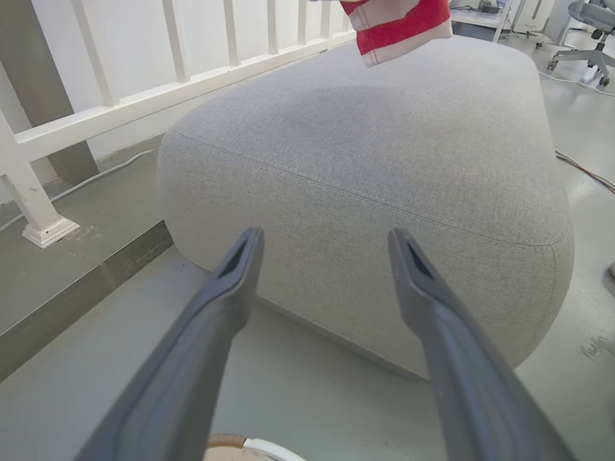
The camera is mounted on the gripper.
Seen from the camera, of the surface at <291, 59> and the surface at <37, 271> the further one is the surface at <291, 59>.
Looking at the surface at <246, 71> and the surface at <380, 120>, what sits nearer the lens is the surface at <380, 120>.
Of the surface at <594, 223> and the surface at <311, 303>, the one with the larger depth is the surface at <594, 223>.
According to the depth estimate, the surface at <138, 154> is 0.843 m from the camera.
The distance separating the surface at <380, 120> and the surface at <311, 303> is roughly 0.254 m.
